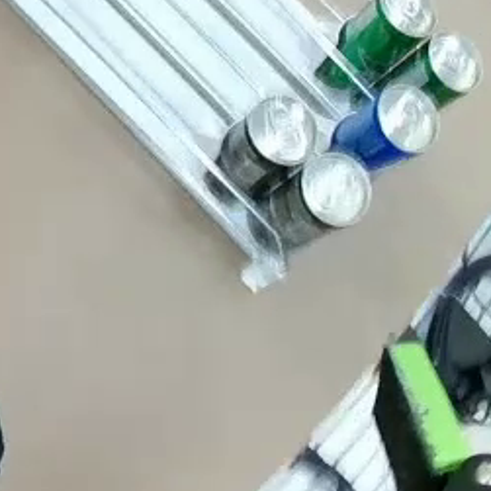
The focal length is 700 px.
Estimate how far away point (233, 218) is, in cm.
57.6
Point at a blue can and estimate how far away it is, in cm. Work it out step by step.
Position in the image: (394, 130)
Endpoints: (367, 106), (406, 158)
Apparent size = sqrt((406 - 367)^2 + (158 - 106)^2) = 65 px
Real size: about 4.6 cm
Distance = focal length * real size / apparent size = 700 * 4.6 / 65 = 49.5 cm
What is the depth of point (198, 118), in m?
0.595
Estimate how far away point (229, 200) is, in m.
0.573
